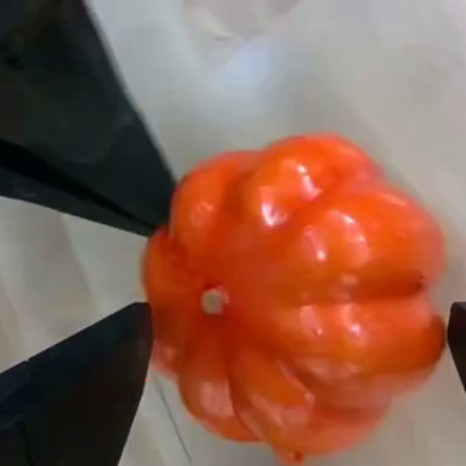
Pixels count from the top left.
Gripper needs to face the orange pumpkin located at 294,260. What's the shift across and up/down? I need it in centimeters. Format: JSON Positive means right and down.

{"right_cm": -0.5, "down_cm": -2.0}

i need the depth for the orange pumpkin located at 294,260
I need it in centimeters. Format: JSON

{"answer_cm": 9.7}

